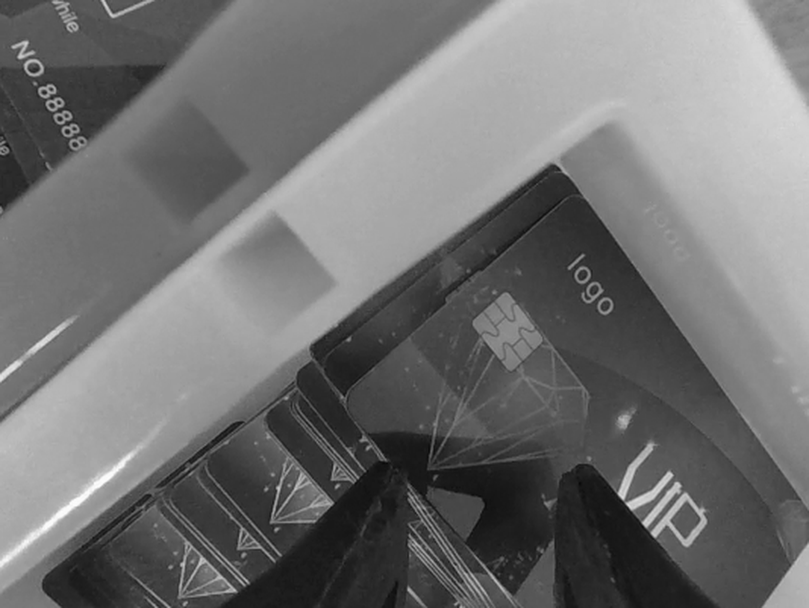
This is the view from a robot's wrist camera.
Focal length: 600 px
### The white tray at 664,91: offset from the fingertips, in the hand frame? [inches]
Right 0.4 inches, then up 2.6 inches, then back 1.2 inches.

